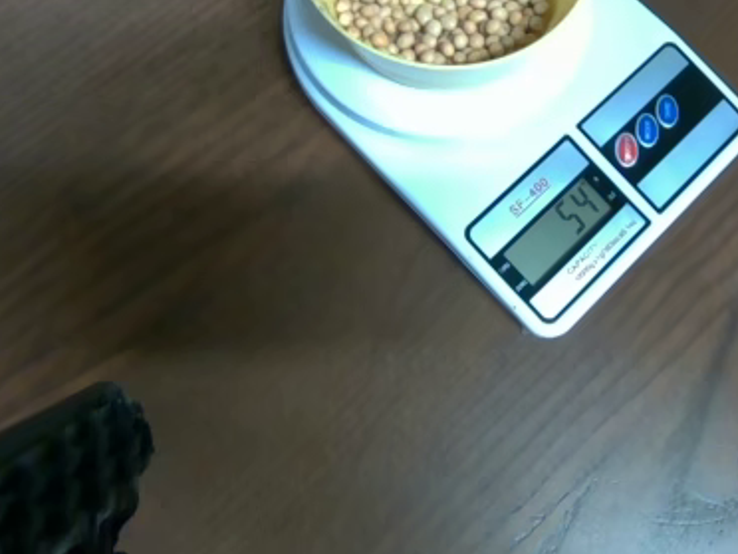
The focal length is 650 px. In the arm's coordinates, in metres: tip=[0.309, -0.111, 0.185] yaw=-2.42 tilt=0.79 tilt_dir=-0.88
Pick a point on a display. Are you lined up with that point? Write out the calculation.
Display: pixel (572, 217)
Spot straight below the gripper: (434, 425)
Error right in the image: about 0.060 m
Error up in the image: about 0.088 m
Image right, in the arm's axes = (cos(yaw), sin(yaw)) = (cos(-2.42), sin(-2.42)) = (-0.751, -0.661)
Image up, in the arm's axes = (-sin(yaw), cos(yaw)) = (0.661, -0.751)
Move = error right * image right + error up * image up = 0.060 * (-0.751, -0.661) + 0.088 * (0.661, -0.751) = (0.013, -0.106) m
New position = tip + move = (0.309, -0.111) + (0.013, -0.106) = (0.322, -0.217) m
Distance to move = sqrt(0.013^2 + (-0.106)^2) = 0.107 m
Lined up (within 0.02 m)? 0.107 >= 0.02, so no
